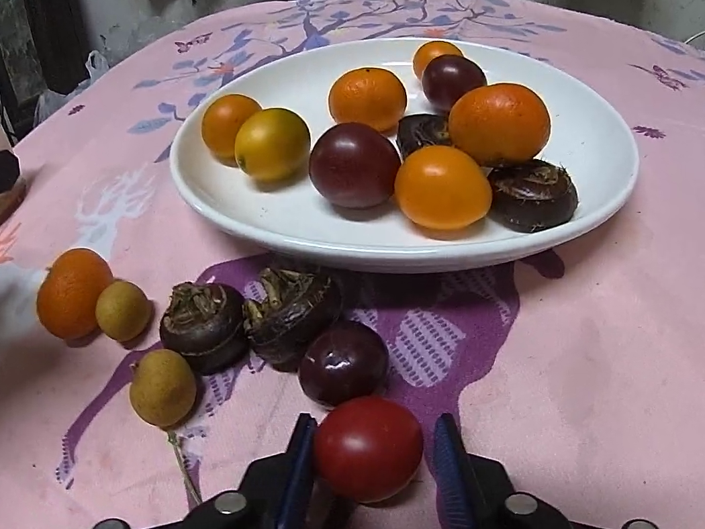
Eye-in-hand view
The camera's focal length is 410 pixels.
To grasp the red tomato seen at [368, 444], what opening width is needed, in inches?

1.2

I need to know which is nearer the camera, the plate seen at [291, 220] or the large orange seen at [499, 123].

large orange

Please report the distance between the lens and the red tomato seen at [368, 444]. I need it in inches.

4.1

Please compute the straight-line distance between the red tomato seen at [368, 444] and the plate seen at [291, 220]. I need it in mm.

118

